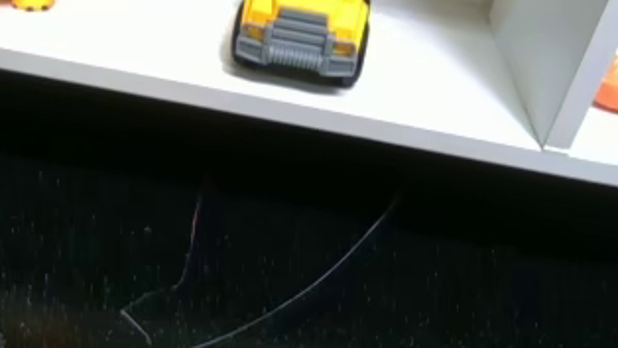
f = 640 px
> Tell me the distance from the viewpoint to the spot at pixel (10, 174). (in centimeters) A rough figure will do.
36 centimeters
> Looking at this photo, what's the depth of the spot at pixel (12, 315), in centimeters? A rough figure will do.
28 centimeters
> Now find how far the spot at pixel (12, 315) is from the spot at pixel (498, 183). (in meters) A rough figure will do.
0.32 meters
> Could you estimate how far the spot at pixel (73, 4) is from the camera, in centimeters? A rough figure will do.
34 centimeters
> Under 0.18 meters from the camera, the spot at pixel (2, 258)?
no
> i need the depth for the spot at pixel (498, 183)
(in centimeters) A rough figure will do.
45 centimeters
